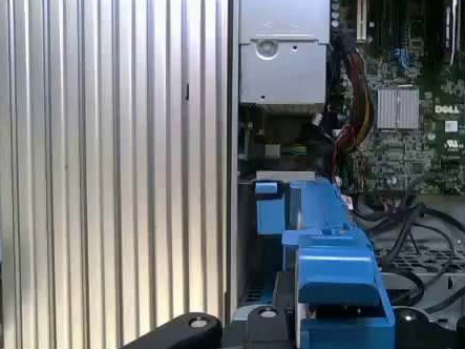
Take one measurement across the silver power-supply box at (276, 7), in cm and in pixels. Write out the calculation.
Actual span ≈ 6.4 cm
Edge pixels: (240, 7), (329, 7)
Span in the image = 329 - 240 = 89 px
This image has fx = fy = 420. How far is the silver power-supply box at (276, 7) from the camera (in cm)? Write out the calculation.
Distance from the camera = focal length * actual span / span in the image = 420 * 6.4 / 89 = 30.2 cm
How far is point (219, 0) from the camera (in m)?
0.464
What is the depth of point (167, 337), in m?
0.098
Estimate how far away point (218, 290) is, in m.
0.477
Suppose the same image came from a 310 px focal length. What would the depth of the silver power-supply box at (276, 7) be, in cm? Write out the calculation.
Distance from the camera = focal length * actual span / span in the image = 310 * 6.4 / 89 = 22.3 cm
